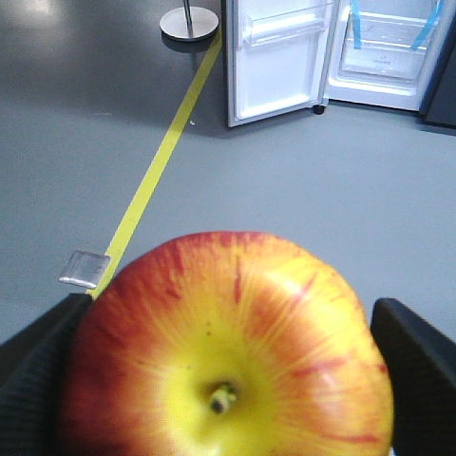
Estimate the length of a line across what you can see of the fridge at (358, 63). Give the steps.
True size ≈ 75.0 cm
Opposite edges: (225, 63), (437, 63)
Size in pixels = 437 - 225 = 212 px
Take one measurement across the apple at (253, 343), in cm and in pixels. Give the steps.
True size ≈ 6.4 cm
Opposite edges: (72, 343), (374, 343)
Size in pixels = 374 - 72 = 302 px
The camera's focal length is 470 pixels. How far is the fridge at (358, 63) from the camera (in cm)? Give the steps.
Distance = focal length · true size / size in pixels = 470 · 75.0 / 212 = 166.3 cm
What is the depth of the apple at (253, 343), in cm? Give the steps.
Distance = focal length · true size / size in pixels = 470 · 6.4 / 302 = 10.0 cm
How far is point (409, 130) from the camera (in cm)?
176.0
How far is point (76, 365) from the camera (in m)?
0.096
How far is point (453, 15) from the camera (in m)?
1.498
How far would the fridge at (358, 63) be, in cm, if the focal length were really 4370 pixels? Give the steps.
Distance = focal length · true size / size in pixels = 4370 · 75.0 / 212 = 1546.0 cm
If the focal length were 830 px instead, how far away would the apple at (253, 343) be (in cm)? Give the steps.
Distance = focal length · true size / size in pixels = 830 · 6.4 / 302 = 17.6 cm
